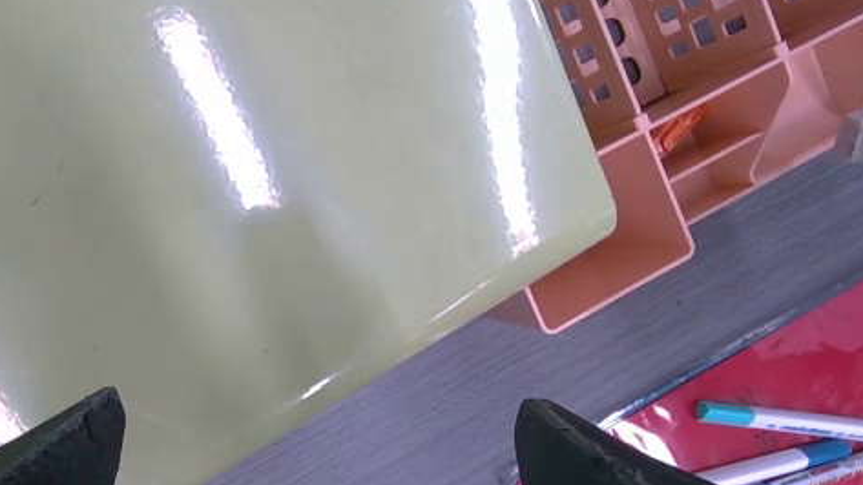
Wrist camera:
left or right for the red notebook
right
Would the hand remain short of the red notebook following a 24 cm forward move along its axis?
Nope.
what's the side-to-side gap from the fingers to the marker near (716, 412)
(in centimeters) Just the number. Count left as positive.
-22.3
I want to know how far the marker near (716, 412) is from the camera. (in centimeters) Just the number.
41.6
